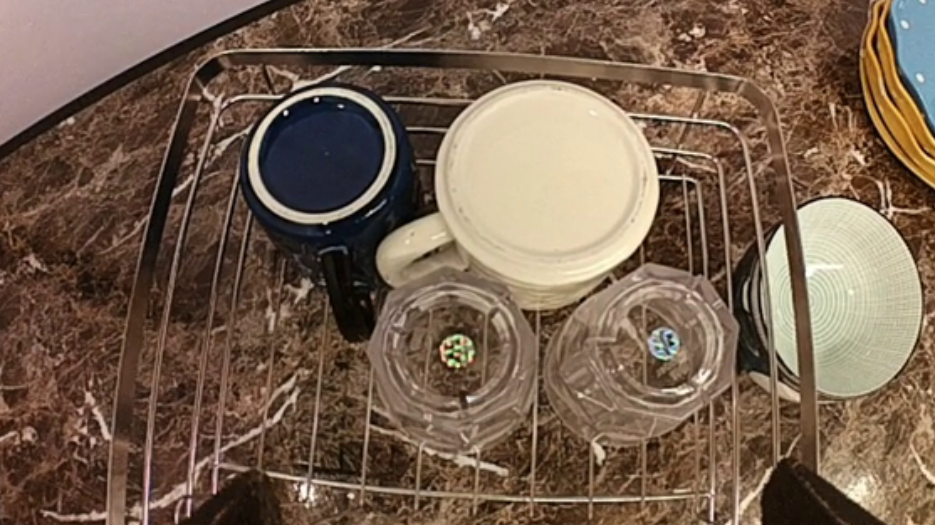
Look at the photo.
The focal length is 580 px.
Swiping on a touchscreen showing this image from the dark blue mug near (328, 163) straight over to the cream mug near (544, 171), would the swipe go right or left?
right
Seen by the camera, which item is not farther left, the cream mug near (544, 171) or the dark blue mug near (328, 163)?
the cream mug
